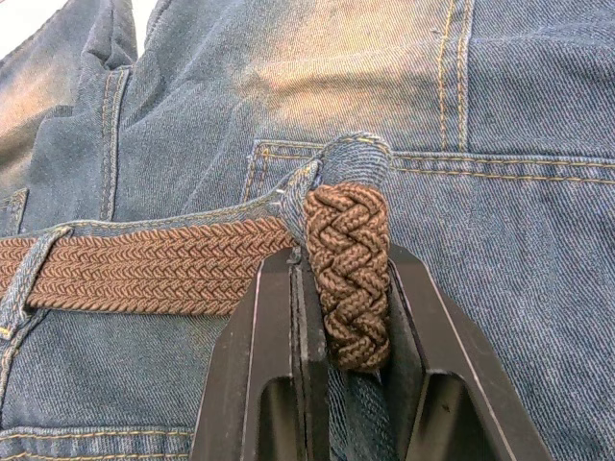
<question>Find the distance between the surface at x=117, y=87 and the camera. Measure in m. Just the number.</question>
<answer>0.22</answer>
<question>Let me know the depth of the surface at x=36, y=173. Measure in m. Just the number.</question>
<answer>0.24</answer>
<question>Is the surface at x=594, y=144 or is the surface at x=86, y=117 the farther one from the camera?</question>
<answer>surface at x=86, y=117</answer>
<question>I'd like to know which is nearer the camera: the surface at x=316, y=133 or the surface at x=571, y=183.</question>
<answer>surface at x=571, y=183</answer>
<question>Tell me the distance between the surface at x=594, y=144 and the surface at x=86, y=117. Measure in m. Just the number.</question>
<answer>0.24</answer>
